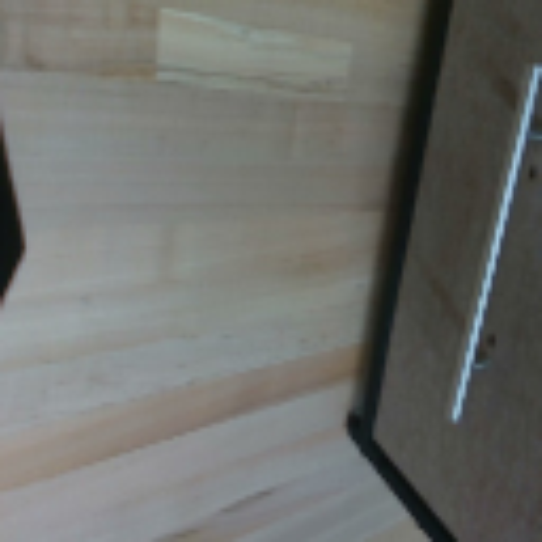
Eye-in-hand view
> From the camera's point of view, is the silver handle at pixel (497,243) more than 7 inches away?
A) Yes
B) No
A
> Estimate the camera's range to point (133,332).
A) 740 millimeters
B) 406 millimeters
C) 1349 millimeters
B
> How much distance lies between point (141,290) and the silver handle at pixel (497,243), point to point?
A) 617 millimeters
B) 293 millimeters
B
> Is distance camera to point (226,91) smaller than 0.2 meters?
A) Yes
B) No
B
